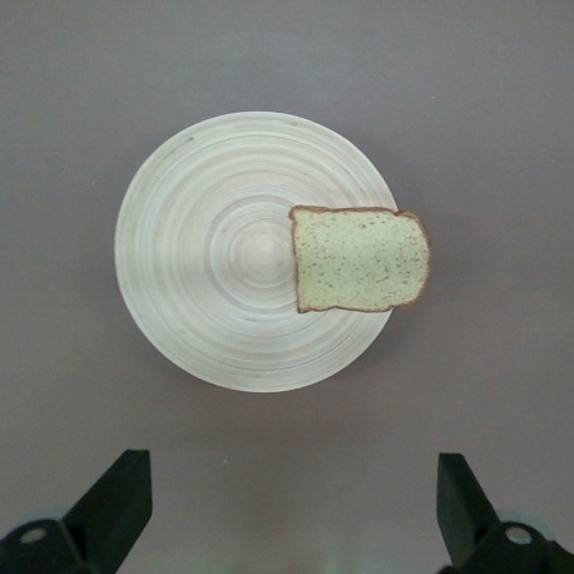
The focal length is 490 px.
The bread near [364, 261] is the destination. Which way should the plate near [204, 261] be pushed: left or right?
[1] left [2] right
[2] right
Is the bread too wide to go between the gripper's fingers at their full opening of 4 in?
[1] Yes [2] No
[1] Yes
